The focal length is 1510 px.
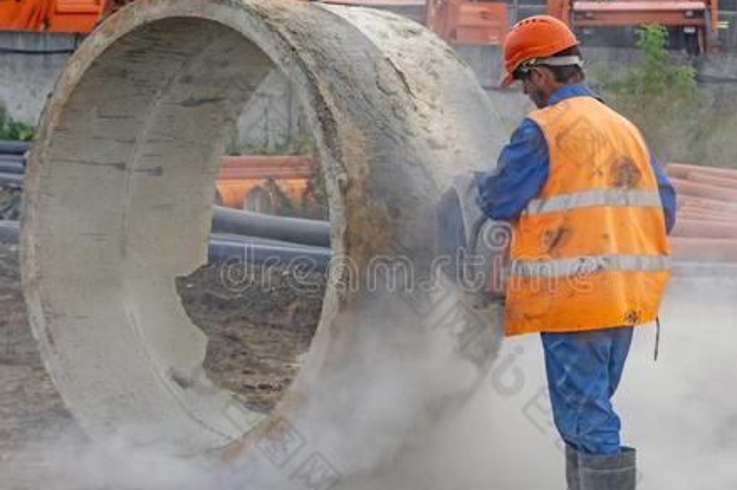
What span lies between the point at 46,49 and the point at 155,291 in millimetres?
11020

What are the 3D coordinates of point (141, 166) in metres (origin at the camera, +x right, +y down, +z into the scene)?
(-1.02, -0.35, 6.86)

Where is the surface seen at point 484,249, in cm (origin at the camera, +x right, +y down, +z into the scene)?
(38, 1, 493)

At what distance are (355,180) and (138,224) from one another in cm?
209

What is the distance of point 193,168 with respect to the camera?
23.2 feet

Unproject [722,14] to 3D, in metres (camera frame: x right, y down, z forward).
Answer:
(5.99, -3.90, 25.53)

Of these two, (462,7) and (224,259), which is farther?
(462,7)

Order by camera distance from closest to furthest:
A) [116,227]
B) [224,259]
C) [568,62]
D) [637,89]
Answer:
[568,62], [116,227], [224,259], [637,89]

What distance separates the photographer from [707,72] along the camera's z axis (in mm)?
15220

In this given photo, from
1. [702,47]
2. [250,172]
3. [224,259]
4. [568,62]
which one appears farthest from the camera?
[702,47]

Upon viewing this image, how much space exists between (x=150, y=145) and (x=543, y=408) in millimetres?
2158

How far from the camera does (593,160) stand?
4.66 meters

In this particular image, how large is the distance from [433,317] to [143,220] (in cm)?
210

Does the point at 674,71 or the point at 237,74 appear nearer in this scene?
the point at 237,74

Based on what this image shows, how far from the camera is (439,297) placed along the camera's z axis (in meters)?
5.23

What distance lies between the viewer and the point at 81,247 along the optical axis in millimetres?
6638

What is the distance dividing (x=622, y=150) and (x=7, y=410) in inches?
129

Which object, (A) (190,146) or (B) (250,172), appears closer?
(A) (190,146)

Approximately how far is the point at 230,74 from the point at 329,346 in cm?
219

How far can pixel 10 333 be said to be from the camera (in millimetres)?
8309

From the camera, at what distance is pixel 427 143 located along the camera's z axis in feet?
17.5

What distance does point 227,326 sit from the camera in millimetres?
8696

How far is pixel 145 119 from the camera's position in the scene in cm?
675
